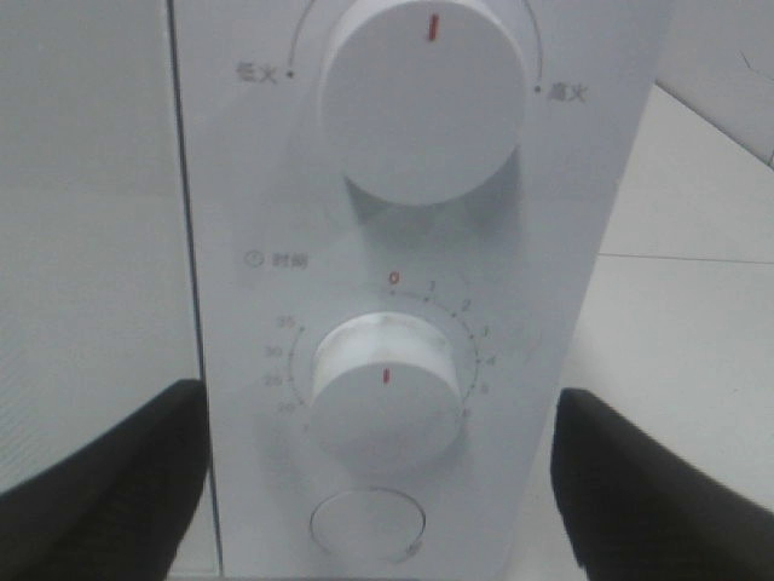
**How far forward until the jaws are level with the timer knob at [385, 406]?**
1.1 centimeters from the fingertips.

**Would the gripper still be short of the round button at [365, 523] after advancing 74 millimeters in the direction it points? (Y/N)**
N

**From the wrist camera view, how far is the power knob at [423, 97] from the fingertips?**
The fingertips are 6.4 centimeters from the power knob at [423, 97].

